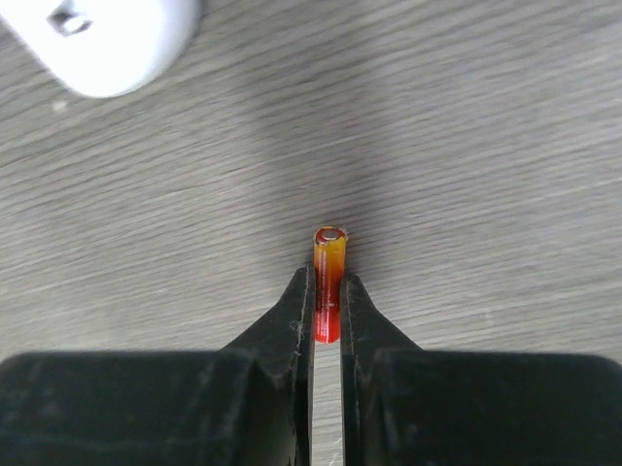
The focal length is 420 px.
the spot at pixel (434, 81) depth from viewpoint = 117 mm
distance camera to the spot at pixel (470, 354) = 33 mm
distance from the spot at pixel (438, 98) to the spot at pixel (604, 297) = 94 mm
